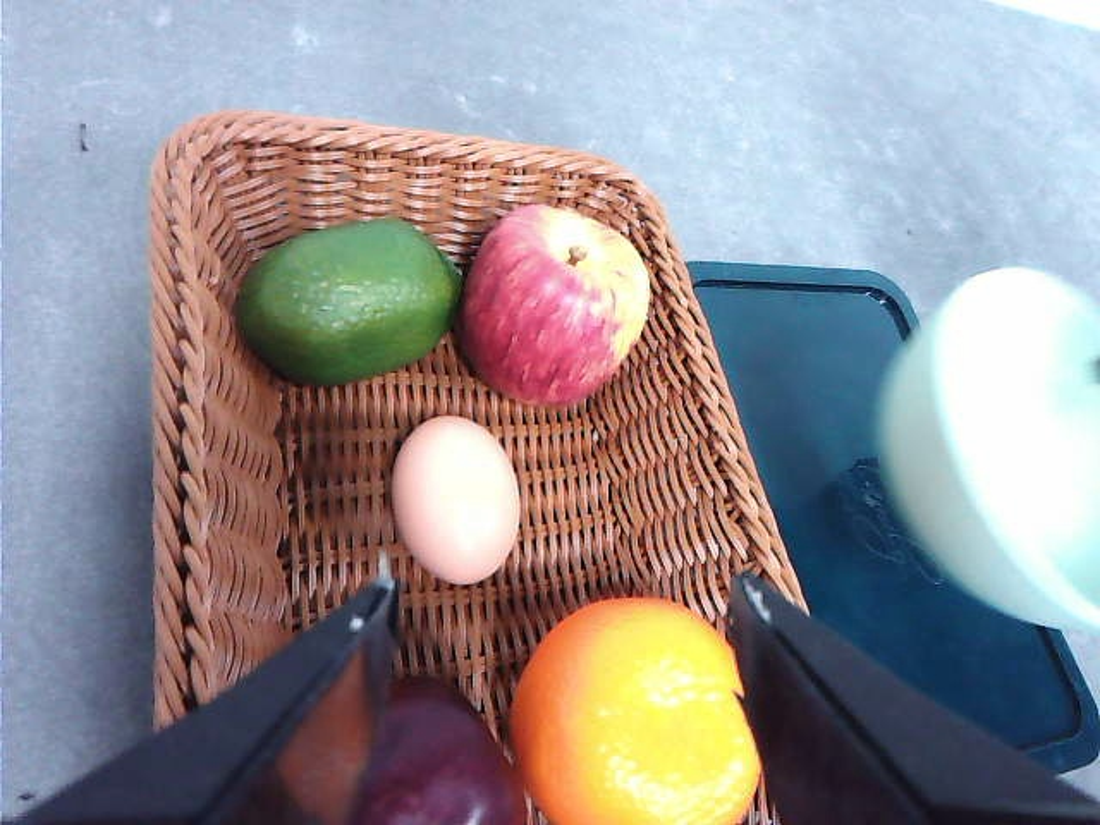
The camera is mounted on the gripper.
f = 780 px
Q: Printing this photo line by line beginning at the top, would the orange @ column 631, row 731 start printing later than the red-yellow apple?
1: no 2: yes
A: 2: yes
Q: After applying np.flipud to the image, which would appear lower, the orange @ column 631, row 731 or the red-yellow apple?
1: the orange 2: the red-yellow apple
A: 2: the red-yellow apple
